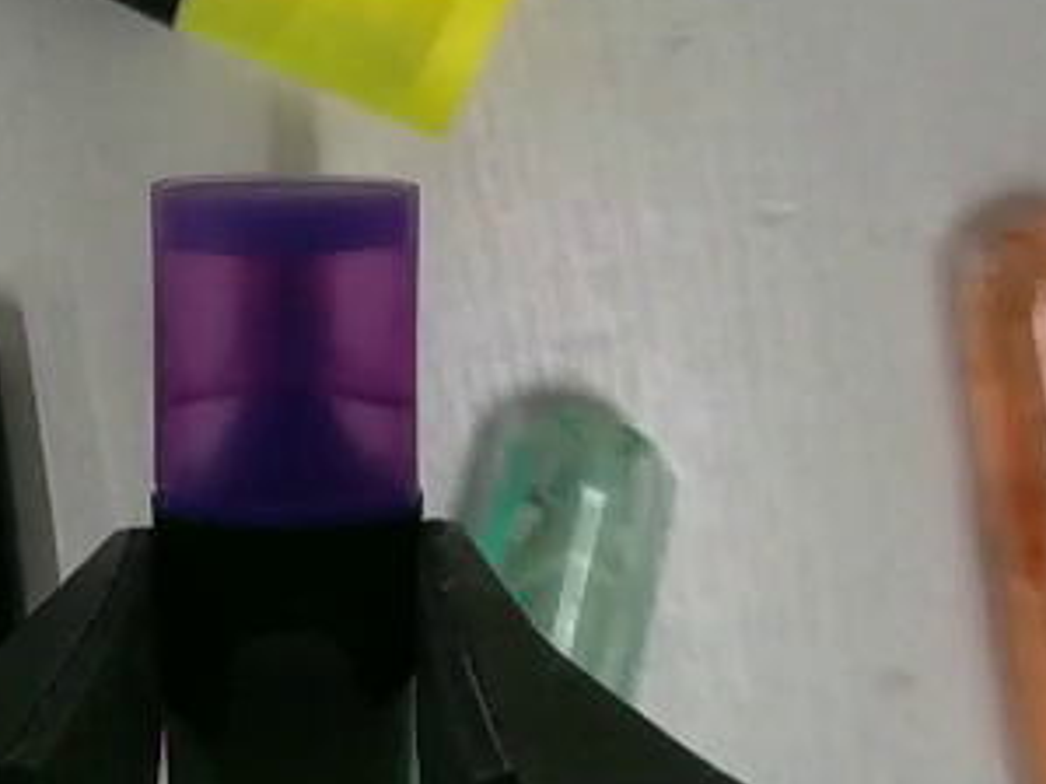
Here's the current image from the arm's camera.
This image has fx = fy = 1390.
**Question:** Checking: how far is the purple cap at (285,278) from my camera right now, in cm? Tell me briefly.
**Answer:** Seen from the camera, the purple cap at (285,278) lies at a depth of 12cm.

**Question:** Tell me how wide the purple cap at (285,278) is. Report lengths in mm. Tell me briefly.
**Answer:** The real-world width of the purple cap at (285,278) is close to 24mm.

